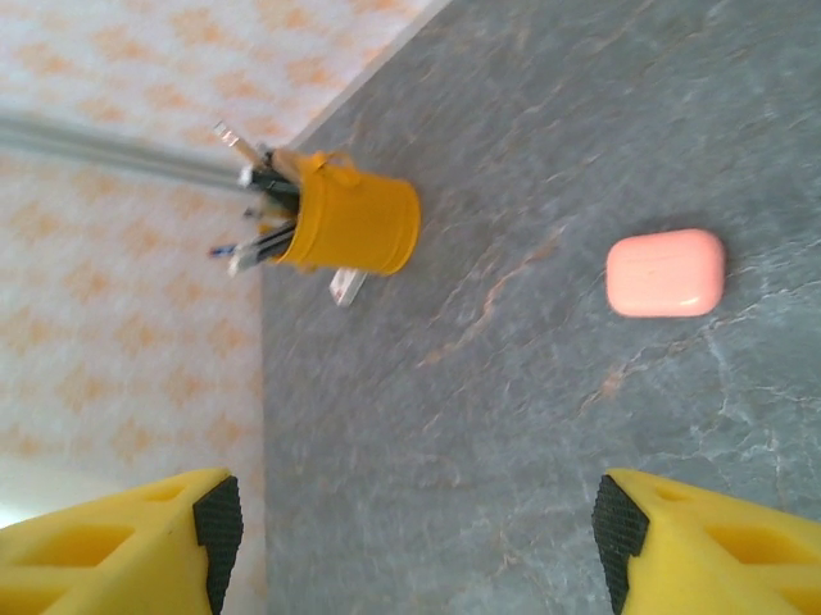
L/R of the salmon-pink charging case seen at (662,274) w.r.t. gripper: right
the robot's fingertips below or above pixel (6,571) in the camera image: above
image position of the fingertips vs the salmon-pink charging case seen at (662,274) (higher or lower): lower
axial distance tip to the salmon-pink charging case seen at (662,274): 170 mm
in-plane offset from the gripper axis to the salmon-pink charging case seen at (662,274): right by 127 mm, down by 27 mm
